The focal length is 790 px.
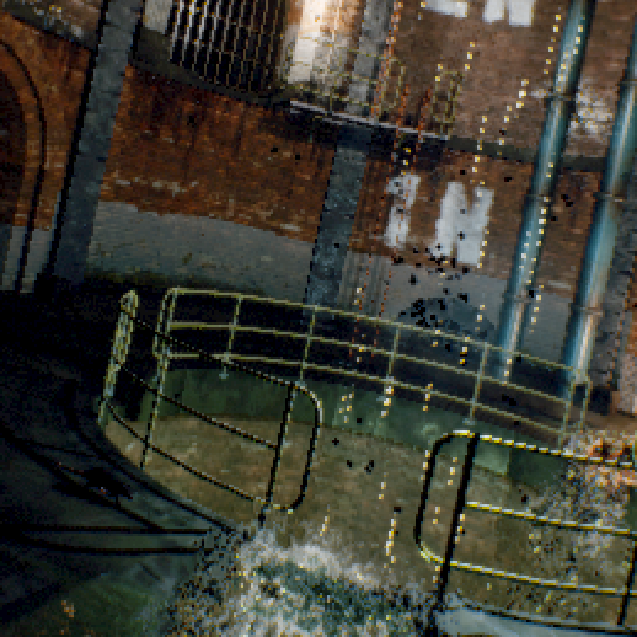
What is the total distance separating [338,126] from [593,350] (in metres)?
6.63

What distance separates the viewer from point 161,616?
5025 millimetres

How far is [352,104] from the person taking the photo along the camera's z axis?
1598 cm

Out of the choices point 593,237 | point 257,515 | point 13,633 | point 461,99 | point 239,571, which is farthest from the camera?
point 461,99

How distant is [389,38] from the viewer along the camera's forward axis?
15.9 metres

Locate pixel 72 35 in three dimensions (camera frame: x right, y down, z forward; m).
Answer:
(-4.08, -4.70, 12.38)

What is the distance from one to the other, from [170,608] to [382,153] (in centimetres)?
1262

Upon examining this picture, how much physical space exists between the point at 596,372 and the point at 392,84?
694 cm

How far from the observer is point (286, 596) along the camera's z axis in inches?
557

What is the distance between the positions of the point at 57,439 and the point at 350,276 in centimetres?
991

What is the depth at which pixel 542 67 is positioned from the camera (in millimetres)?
15864

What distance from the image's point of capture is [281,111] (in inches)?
620

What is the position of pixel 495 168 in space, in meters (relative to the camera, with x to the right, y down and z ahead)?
(3.62, -3.12, 16.24)

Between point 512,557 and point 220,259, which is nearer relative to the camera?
point 512,557

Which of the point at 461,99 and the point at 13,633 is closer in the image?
the point at 13,633

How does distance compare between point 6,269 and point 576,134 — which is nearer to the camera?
point 6,269

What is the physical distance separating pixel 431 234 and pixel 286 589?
24.3ft

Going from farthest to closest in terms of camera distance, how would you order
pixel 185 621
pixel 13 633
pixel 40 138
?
pixel 40 138, pixel 185 621, pixel 13 633

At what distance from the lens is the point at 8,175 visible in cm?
1255

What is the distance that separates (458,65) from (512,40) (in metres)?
1.18

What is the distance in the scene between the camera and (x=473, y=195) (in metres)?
16.4

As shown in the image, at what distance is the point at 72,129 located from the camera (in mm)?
13060

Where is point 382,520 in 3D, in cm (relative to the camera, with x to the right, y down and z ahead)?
(105, 337, 1399)
